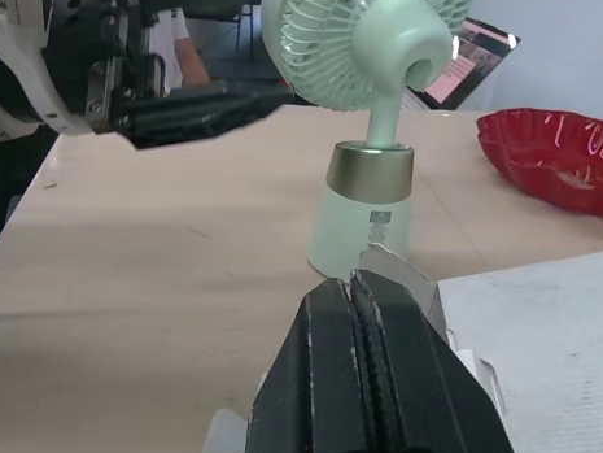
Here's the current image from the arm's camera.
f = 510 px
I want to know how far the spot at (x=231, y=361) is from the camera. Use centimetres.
approximately 26.6 centimetres

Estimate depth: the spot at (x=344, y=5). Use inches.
approximately 9.0 inches

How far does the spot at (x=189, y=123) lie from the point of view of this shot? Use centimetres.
approximately 18.7 centimetres

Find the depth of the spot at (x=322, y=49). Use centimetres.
approximately 23.8 centimetres

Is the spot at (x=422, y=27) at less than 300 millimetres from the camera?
yep

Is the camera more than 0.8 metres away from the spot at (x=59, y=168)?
nope

